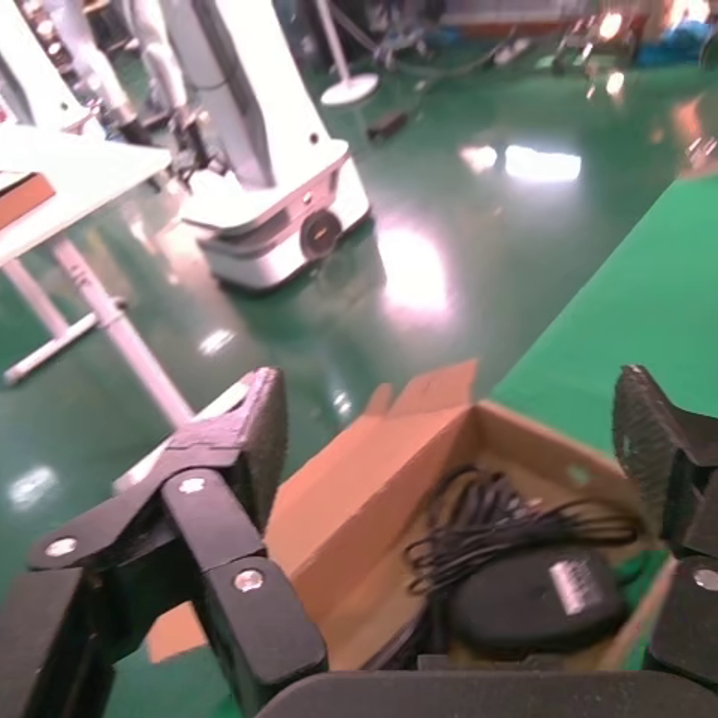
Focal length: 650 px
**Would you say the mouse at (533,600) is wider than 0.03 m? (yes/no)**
yes

